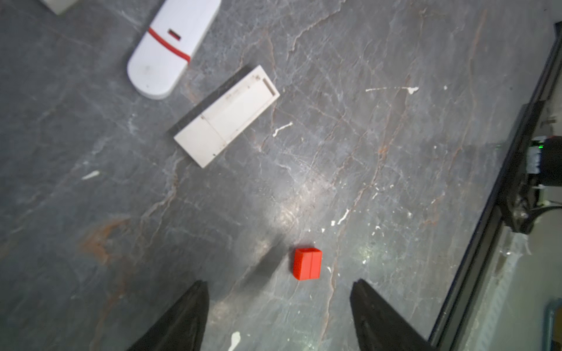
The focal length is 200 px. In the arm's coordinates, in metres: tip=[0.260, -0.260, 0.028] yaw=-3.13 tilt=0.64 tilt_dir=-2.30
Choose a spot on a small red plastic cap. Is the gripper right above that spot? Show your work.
Small red plastic cap: at (307, 267)
Where the gripper would land: (262, 269)
Error right in the picture ~ 0.027 m
Error up in the picture ~ -0.002 m
Picture right, in the arm's axes = (cos(yaw), sin(yaw)) = (cos(-3.13), sin(-3.13)) = (-1.000, -0.012)
Picture up, in the arm's axes = (-sin(yaw), cos(yaw)) = (0.012, -1.000)
Move = error right * picture right + error up * picture up = 0.027 * (-1.000, -0.012) + (-0.002) * (0.012, -1.000) = (-0.027, 0.002) m
Target = tip + move = (0.260, -0.260) + (-0.027, 0.002) = (0.233, -0.258) m
Length of the move = sqrt((-0.027)**2 + 0.002**2) = 0.027 m
Lined up (within 0.02 m)? 0.027 >= 0.02, so no
